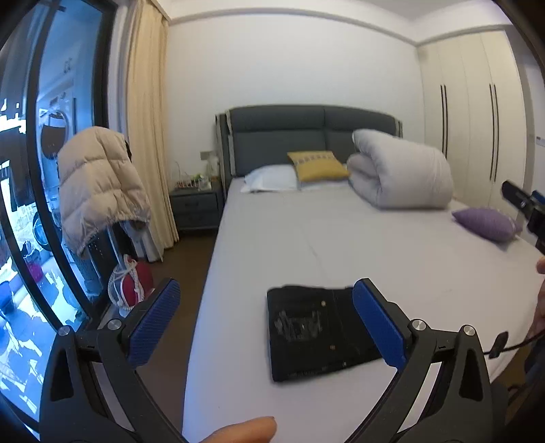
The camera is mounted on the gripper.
How far is point column 209, row 48 from me, looking through this camera, in metres? A rough figure will do. Number only.
Answer:
1.5
How far is point column 184, row 132 from me, looking through this camera, in metres? A rough figure will do. Number only.
Answer:
1.9
How far is point column 147, row 250 from me, looking through this camera, in metres? A rough figure will do. Number only.
Answer:
1.5
How far is point column 180, row 176 from me, looking through this camera, in metres? A rough figure will do. Number only.
Answer:
2.0
How far is point column 159, row 119 from me, looking through this camera, in metres? A rough figure will do. Number only.
Answer:
1.6
